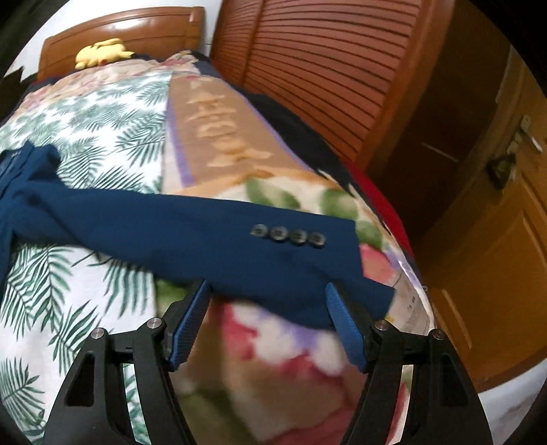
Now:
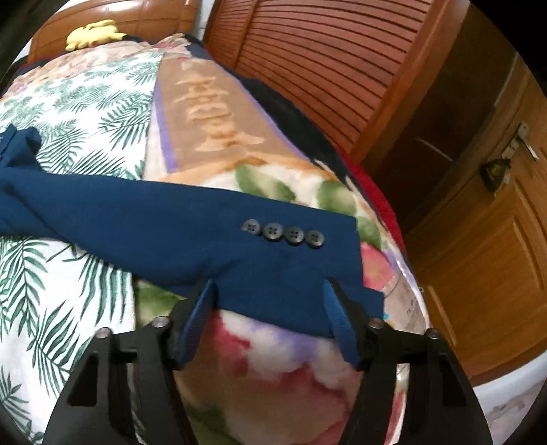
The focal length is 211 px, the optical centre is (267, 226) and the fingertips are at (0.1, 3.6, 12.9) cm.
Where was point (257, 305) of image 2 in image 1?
[264, 298]
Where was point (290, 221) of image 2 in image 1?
[294, 225]
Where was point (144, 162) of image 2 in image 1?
[161, 177]
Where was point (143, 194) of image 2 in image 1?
[160, 206]
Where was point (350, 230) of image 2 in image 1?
[349, 233]
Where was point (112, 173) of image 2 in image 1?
[132, 187]
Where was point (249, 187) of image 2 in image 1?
[257, 198]
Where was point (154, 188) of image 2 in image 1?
[170, 200]
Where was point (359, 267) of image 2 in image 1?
[358, 265]
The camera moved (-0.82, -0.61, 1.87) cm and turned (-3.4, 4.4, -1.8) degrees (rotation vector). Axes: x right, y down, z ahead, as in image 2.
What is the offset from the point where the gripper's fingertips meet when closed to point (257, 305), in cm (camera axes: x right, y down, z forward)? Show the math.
In image 1: (264, 298)
Lens distortion: small
Without the rotation = (264, 298) rotated by (3.4, -4.4, 1.8) degrees = (246, 284)
Parallax in y = 284 - 305 = -21 px
Pixels from centre = 284 - 226 = 58 px
Depth = (focal length · move down - pixels from centre · move ahead) / parallax = (211 · (-0.61) - 58 · 1.87) / (-21) = (-128.71 - 108.46) / (-21) = -237.17 / (-21) = 11.3 cm
Right of the camera ≈ -0.5 cm
Down from the camera ≈ 4.5 cm
Offset = (right, down, depth) - fingertips = (-0.5, 4.5, 11.3) - (0.1, 3.6, 12.9) = (-0.6, 0.9, -1.6) cm
Between the fingers? yes
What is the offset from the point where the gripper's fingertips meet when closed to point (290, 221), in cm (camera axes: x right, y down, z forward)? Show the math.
In image 1: (294, 225)
Lens distortion: small
Without the rotation = (294, 225) rotated by (3.4, -4.4, 1.8) degrees = (278, 213)
Parallax in x = 278 - 290 = -12 px
Pixels from centre = 278 - 267 = 11 px
Depth = (focal length · move right - pixels from centre · move ahead) / parallax = (211 · (-0.82) - 11 · 1.87) / (-12) = (-173.02 - 20.57) / (-12) = -193.59 / (-12) = 16.1 cm
Right of the camera = (x - centre x) · depth / focal length = (290 - 267) · 16.1 / 211 = 1.8 cm
Down from the camera = (y - centre y) · depth / focal length = (221 - 226) · 16.1 / 211 = -0.4 cm
Offset = (right, down, depth) - fingertips = (1.8, -0.4, 16.1) - (0.1, 3.6, 12.9) = (1.7, -4.0, 3.2) cm
Between the fingers? no
